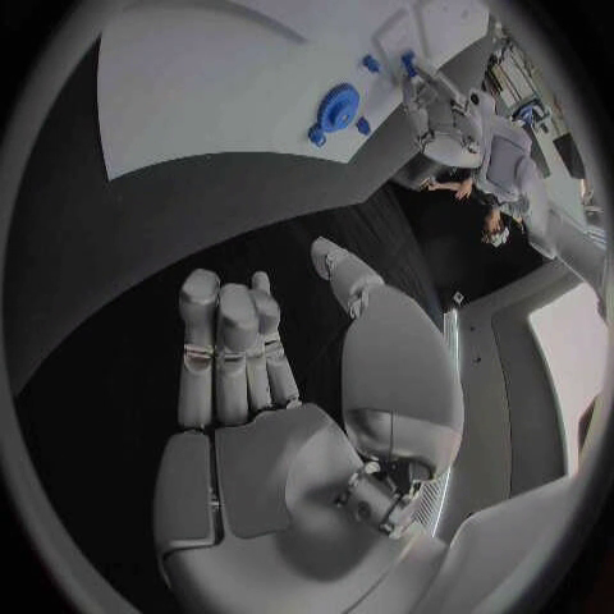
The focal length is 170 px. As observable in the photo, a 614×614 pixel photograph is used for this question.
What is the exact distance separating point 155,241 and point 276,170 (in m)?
0.192

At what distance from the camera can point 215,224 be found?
0.246m

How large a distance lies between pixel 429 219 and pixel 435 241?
0.316 m

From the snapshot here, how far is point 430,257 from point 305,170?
3.001 m

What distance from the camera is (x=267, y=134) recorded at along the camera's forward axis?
0.515 ft

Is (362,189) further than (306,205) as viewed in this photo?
Yes

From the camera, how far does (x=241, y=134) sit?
137 millimetres

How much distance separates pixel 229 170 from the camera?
0.173 m

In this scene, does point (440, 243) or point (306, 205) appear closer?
point (306, 205)

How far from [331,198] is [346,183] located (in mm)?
62

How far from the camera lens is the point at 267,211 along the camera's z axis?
12.86 inches

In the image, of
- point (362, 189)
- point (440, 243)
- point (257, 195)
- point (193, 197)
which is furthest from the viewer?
point (440, 243)

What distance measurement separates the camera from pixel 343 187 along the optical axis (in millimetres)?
441

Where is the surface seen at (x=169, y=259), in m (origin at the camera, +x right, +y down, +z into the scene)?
(-0.216, -0.061, 0.227)

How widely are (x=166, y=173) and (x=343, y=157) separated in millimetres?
311

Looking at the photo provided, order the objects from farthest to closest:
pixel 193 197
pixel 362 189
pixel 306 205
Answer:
pixel 362 189
pixel 306 205
pixel 193 197

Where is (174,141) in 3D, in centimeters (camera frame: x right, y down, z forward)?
(-10.8, -11.1, 9.5)

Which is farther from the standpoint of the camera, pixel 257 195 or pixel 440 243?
pixel 440 243

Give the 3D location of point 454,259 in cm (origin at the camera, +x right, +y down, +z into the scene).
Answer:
(261.5, -64.7, 222.9)

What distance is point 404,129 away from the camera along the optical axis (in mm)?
290

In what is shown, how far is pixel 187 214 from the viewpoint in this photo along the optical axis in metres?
0.183

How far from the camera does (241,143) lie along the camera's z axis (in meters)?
0.147

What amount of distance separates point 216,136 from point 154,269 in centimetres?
20.0
